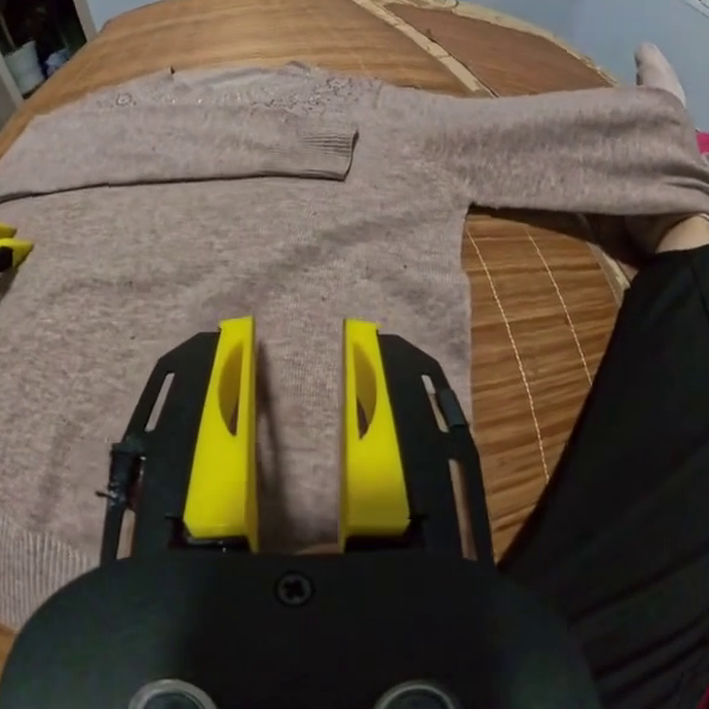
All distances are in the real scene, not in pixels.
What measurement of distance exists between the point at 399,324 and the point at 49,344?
0.867 ft

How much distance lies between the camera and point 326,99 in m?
0.345

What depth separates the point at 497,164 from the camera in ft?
0.926

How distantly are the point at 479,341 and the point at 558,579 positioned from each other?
17.5 cm

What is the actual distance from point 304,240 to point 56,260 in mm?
227

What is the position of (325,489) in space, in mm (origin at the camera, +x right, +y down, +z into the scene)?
(-15, 77, 181)

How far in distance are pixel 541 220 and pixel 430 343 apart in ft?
0.655

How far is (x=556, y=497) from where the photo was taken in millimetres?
204

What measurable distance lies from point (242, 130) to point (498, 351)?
12.97 inches

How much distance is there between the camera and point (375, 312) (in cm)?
23.0

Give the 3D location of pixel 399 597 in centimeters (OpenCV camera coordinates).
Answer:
(0.9, 4.0, 4.8)

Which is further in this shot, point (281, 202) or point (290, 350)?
point (281, 202)

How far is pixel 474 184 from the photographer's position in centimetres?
28.4

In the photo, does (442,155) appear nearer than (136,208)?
No

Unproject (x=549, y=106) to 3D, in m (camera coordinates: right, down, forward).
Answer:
(0.214, -0.248, 0.261)

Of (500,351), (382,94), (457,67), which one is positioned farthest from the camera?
(457,67)

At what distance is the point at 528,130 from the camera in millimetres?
268

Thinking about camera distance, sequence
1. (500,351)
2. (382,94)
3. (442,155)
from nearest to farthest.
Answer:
(500,351) → (442,155) → (382,94)

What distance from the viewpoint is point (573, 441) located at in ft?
0.730

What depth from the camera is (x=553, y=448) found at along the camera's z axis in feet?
0.718

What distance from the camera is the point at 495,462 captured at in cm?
20.9

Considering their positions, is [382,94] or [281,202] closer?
[281,202]

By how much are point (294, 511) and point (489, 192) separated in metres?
0.306
